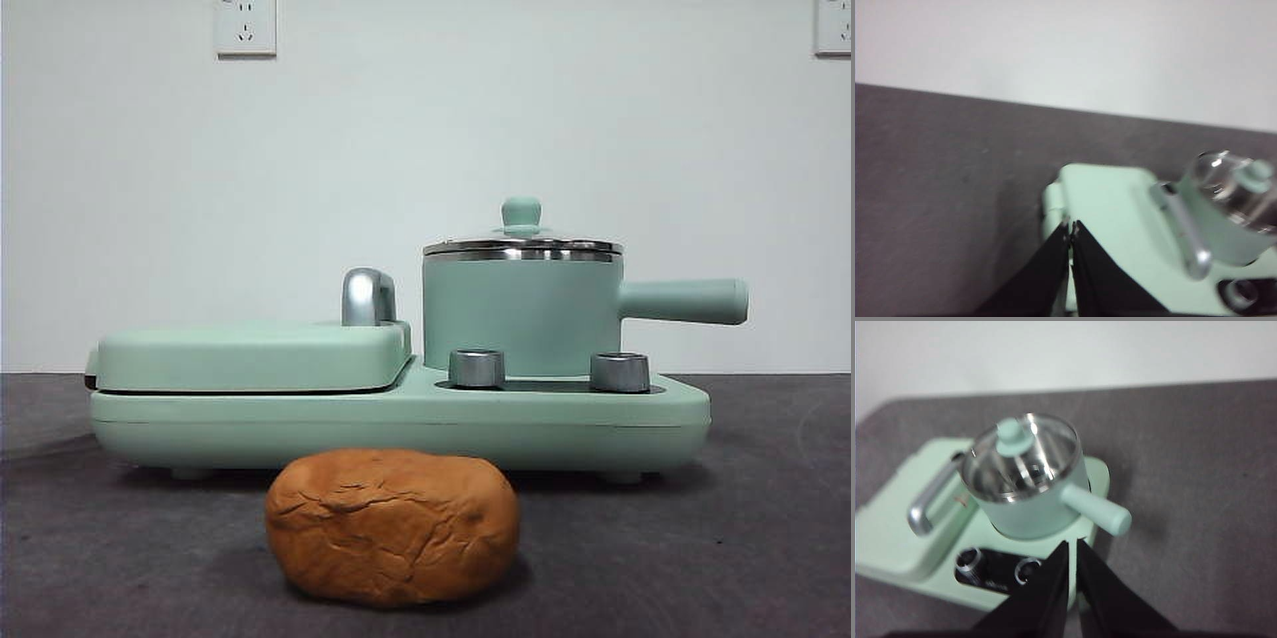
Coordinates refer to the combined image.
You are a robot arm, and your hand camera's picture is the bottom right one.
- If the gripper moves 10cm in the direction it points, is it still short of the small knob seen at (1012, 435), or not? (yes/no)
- Yes
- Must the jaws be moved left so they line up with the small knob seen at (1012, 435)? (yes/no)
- Yes
